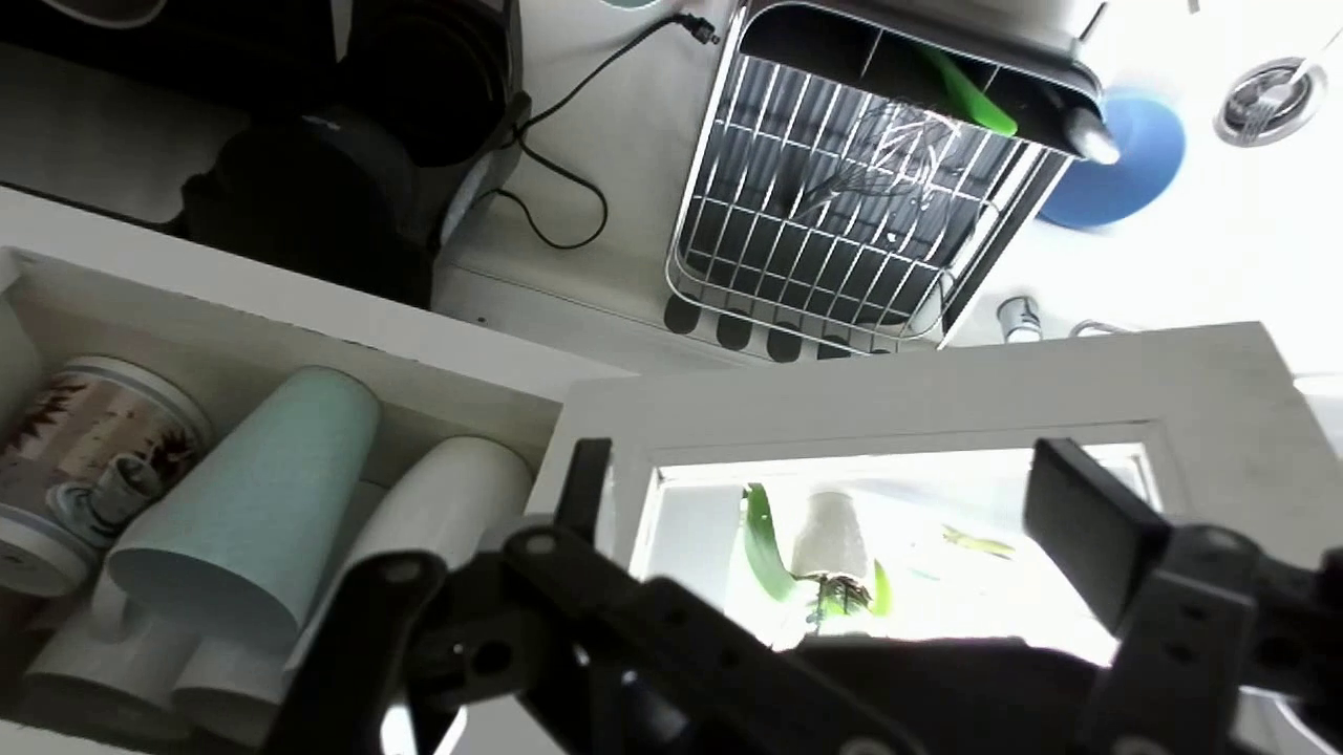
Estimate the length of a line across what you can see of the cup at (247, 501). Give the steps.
True size ≈ 13.9 cm
Edge pixels: (189, 625), (311, 367)
Size in the image = √((311 − 189)² + (625 − 367)²) = 285 px
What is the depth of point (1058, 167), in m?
0.706
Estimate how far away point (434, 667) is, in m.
0.105
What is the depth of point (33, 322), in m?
0.427
